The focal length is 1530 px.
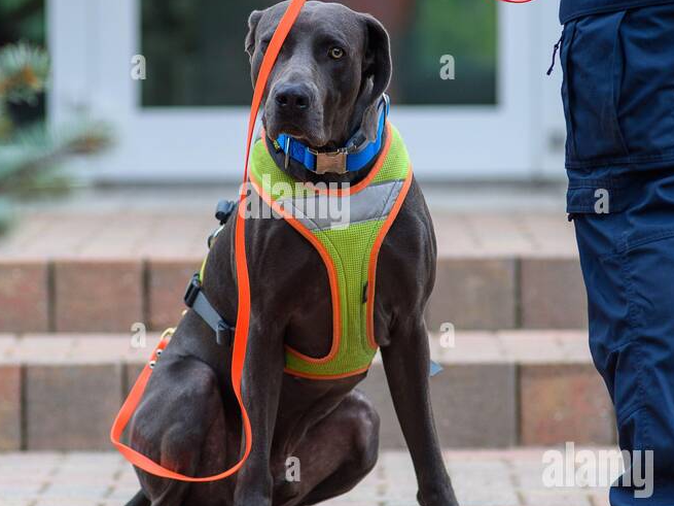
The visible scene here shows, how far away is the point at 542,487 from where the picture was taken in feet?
13.9

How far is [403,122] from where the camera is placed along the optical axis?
22.9 ft

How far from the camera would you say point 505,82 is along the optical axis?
23.1ft

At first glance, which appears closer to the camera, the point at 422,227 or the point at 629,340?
the point at 629,340

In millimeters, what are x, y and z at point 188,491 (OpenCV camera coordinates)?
(-347, 557, 3578)

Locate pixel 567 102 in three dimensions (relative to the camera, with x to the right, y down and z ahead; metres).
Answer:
(0.42, -0.27, 2.81)

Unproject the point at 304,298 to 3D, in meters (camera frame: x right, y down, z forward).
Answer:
(-0.07, 0.10, 3.38)

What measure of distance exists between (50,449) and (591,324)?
2.39 metres

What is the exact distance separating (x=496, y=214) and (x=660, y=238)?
3691mm

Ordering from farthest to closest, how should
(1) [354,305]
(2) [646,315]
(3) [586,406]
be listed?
(3) [586,406] → (1) [354,305] → (2) [646,315]

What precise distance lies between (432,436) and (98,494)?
1188 mm

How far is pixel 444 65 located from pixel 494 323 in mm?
2147

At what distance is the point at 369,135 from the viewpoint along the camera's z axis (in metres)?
3.39

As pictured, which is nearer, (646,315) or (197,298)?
(646,315)

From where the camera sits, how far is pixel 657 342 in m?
2.66

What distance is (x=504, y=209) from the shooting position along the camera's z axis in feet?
21.3

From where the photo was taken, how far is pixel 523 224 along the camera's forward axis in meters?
6.05

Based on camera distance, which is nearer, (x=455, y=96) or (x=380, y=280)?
(x=380, y=280)

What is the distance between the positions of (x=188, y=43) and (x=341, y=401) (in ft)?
12.5

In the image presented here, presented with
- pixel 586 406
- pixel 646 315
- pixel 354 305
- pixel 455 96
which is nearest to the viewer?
pixel 646 315

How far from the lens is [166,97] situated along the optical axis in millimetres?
7109

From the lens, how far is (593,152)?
2764 millimetres

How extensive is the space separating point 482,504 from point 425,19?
139 inches
